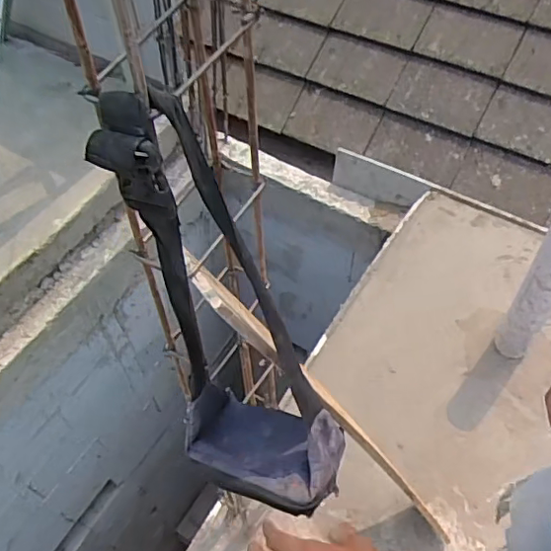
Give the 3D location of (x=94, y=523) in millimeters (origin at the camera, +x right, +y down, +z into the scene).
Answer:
(-799, 1095, 2523)

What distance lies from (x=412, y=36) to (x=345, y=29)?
0.28 meters

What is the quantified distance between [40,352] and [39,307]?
0.431 feet

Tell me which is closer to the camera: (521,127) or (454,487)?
(454,487)

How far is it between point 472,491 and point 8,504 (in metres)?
1.48

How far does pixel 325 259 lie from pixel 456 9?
108.1cm

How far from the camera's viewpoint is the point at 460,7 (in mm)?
2195

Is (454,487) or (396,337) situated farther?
(396,337)

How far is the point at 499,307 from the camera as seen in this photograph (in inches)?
60.94

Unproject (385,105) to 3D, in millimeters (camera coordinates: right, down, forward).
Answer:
(432, -669, 2247)

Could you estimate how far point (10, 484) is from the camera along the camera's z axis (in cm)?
185.3

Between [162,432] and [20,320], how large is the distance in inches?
50.00

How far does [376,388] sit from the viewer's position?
4.677 feet

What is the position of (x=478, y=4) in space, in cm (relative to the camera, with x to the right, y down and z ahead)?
(77.2, -103.1, 217.8)

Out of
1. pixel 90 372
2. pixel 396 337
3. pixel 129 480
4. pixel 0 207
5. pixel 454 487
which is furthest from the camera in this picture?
pixel 129 480

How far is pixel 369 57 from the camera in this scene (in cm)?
228.1

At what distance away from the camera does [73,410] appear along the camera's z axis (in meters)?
2.00

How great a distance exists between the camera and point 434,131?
7.170 feet

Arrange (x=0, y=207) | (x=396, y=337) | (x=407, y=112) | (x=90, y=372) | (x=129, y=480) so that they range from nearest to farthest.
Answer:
(x=396, y=337)
(x=0, y=207)
(x=90, y=372)
(x=407, y=112)
(x=129, y=480)

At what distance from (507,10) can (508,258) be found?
42.73 inches

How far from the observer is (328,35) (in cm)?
232.9

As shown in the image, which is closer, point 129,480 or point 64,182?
point 64,182

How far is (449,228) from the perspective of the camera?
1.70m
